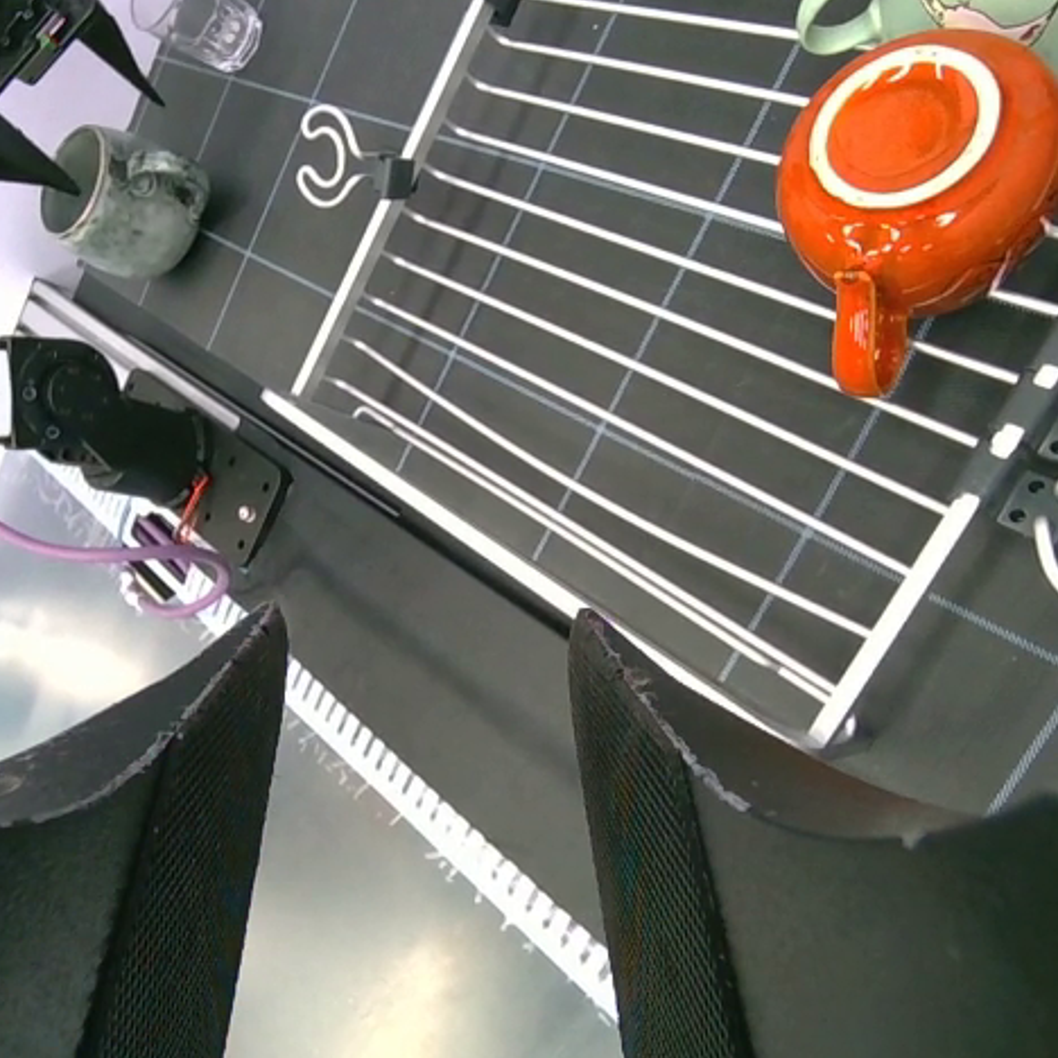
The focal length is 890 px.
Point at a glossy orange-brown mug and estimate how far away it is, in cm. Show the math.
Location: (928, 159)
Opposite edges: (815, 98), (997, 281)
Apparent size = sqrt((997 - 815)**2 + (281 - 98)**2) = 258 px
True size ~ 7.9 cm
Distance from the camera = focal length * true size / apparent size = 890 * 7.9 / 258 = 27.3 cm
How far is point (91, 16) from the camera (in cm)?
47.0
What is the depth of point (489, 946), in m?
0.416
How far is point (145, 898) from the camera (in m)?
0.078
